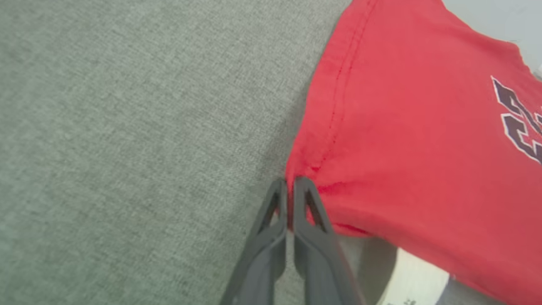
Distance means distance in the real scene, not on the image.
distance point <120, 233> to point <45, 240>: 2 centimetres
camera range to point <199, 68>: 14 centimetres
camera distance difference point <349, 128> vs point <120, 233>: 6 centimetres
point <397, 66> farther than point <327, 235> by: 12 centimetres
